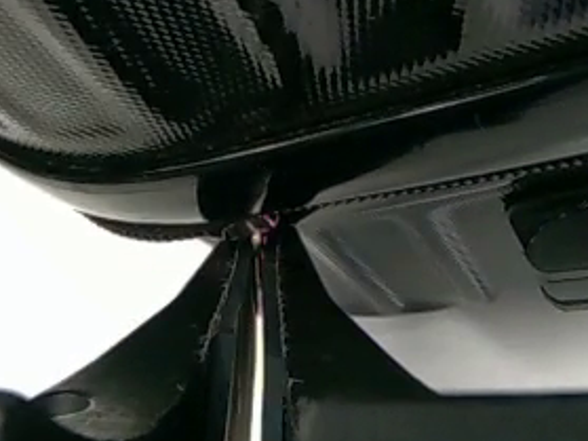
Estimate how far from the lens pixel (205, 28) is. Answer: The distance from the camera to pixel (205, 28) is 3.6 inches.
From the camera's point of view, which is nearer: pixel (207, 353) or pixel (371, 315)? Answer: For pixel (207, 353) versus pixel (371, 315), closer to the camera is pixel (207, 353).
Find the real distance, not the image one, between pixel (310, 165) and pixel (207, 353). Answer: Measured in 3D, the distance from pixel (310, 165) to pixel (207, 353) is 1.3 inches.
